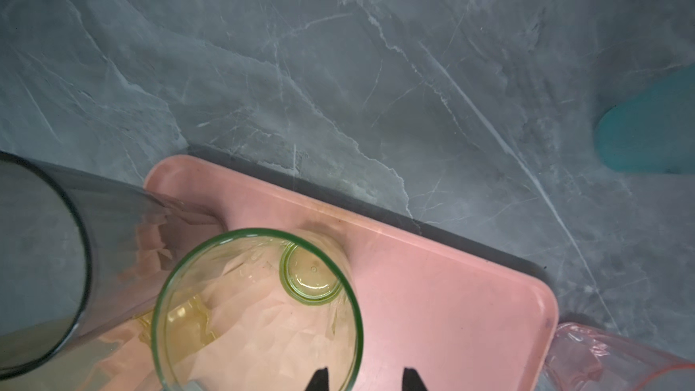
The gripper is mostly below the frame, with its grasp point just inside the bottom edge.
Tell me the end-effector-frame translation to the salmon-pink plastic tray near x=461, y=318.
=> Right by 4in; down by 4in; forward by 5in.
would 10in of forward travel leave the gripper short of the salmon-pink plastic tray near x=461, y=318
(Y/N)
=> N.
